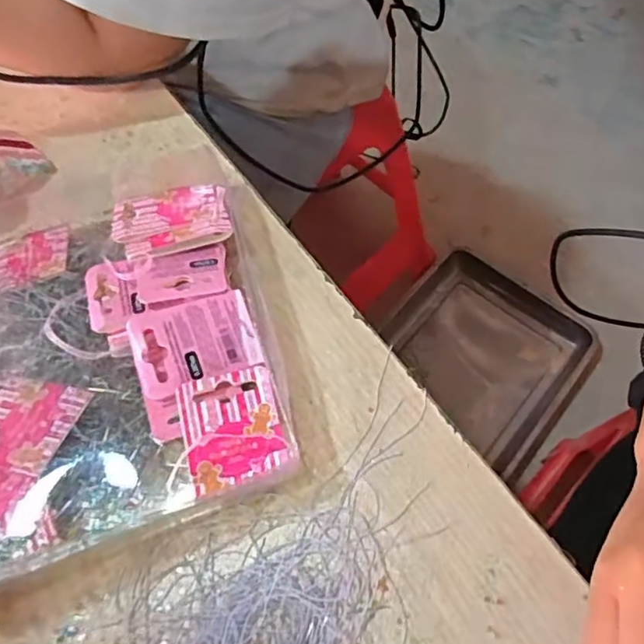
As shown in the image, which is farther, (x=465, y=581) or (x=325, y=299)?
(x=325, y=299)

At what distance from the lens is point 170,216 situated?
35.5 cm

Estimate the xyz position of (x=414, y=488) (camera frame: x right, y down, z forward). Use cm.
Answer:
(4.8, 8.0, 28.5)

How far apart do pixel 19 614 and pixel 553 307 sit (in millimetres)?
916

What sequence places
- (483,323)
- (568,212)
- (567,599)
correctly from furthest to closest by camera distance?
(568,212) > (483,323) > (567,599)

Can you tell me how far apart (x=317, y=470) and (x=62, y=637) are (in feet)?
0.420

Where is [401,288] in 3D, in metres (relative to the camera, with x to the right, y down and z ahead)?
(0.161, -0.069, 1.082)

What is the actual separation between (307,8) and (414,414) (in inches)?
15.77

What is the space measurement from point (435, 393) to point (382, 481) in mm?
743

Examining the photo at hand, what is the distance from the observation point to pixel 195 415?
0.968 feet

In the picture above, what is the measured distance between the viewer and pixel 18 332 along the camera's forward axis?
34.2 cm

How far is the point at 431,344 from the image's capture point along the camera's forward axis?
1.033m

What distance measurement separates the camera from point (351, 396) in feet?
1.021

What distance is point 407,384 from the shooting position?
30.8 centimetres

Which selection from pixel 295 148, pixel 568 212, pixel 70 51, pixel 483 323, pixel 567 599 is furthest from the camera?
pixel 568 212

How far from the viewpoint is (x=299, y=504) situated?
29.2 cm

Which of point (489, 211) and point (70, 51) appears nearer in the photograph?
point (70, 51)

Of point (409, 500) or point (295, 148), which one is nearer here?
point (409, 500)

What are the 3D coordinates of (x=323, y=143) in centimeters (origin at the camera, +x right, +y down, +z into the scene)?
(0.7, -19.3, 60.6)

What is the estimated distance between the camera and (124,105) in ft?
1.440

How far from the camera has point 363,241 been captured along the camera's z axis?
1061 millimetres

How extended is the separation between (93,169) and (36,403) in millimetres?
170

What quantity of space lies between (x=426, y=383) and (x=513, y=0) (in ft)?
3.548
